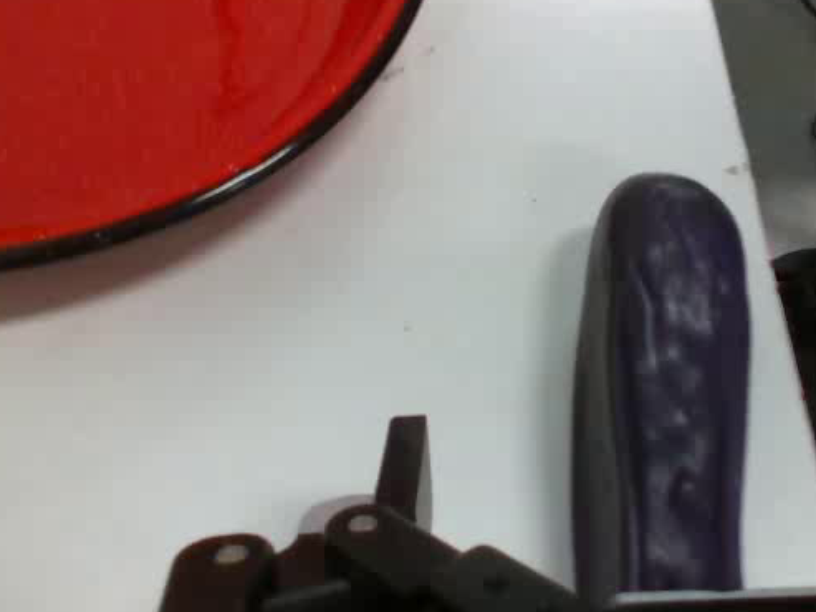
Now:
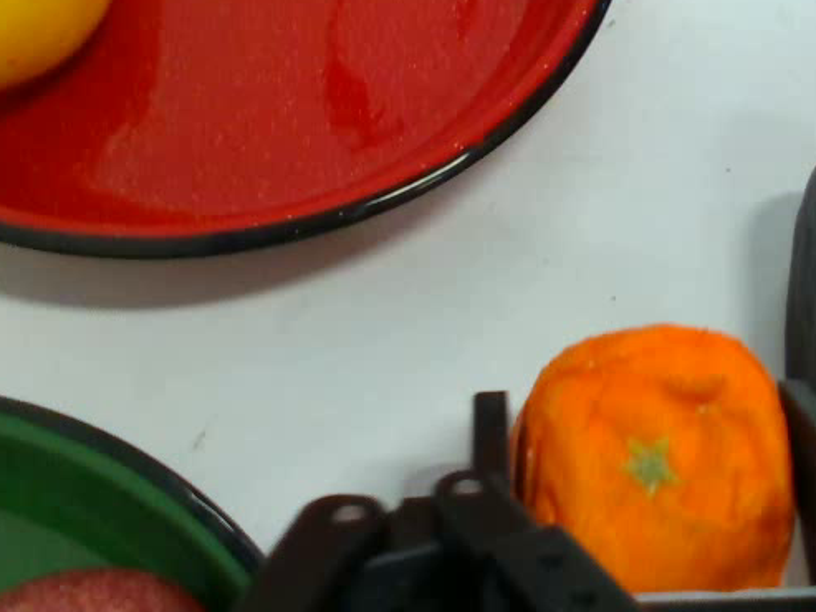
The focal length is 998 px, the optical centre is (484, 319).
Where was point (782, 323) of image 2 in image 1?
[574, 355]
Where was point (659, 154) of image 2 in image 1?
[467, 182]
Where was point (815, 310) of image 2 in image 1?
[593, 343]
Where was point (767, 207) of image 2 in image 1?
[570, 239]
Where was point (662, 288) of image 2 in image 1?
[457, 317]
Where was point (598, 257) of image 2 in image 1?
[395, 283]
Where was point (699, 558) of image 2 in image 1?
hidden
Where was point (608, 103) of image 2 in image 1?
[420, 128]
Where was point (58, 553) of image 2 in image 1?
out of view
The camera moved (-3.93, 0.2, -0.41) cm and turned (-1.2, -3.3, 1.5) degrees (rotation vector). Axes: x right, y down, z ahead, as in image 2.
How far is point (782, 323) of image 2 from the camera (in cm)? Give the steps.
In image 1: (574, 355)
Lens distortion: small
Corrected for the turn = (574, 355) rotated by (1.2, 3.3, -1.5) degrees = (633, 331)
Shift in x = 633 - 782 = -149 px
Pixels from centre = 633 - 484 = 149 px
Depth = (focal length × move right - pixels from centre × move ahead) / shift = (998 × (-3.93) - 149 × (-0.41)) / (-149) = (-3922.14 - (-61.09)) / (-149) = -3861.05 / (-149) = 25.9 cm
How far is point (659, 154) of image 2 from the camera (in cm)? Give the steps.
In image 1: (467, 182)
Lens distortion: small
Corrected for the turn = (467, 182) rotated by (1.2, 3.3, -1.5) degrees = (521, 160)
Shift in x = 521 - 659 = -138 px
Pixels from centre = 521 - 484 = 37 px
Depth = (focal length × move right - pixels from centre × move ahead) / shift = (998 × (-3.93) - 37 × (-0.41)) / (-138) = (-3922.14 - (-15.17)) / (-138) = -3906.97 / (-138) = 28.3 cm
